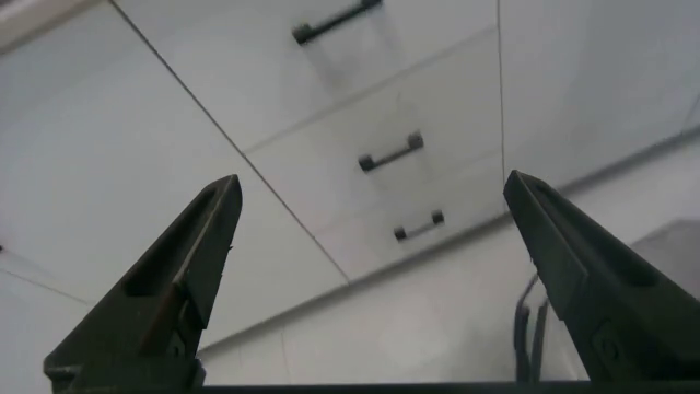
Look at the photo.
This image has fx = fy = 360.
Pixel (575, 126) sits 591 mm from the camera.
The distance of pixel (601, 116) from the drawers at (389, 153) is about 383 mm.
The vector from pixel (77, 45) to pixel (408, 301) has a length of 728 mm.
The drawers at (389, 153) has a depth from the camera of 505 mm.
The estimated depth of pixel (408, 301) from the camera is 817 mm.
